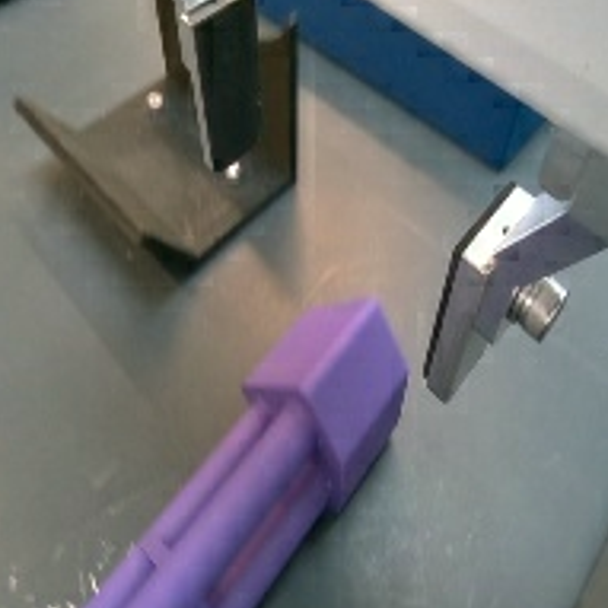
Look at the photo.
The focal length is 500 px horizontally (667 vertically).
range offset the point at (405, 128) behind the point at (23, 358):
9.5 centimetres.
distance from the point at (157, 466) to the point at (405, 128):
22.6 centimetres.
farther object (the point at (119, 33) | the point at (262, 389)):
The point at (119, 33).
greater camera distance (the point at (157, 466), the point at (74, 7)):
The point at (74, 7).
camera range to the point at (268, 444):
16.7 centimetres.
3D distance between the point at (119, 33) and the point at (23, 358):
23.3 centimetres.
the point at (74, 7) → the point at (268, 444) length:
36.8 centimetres.
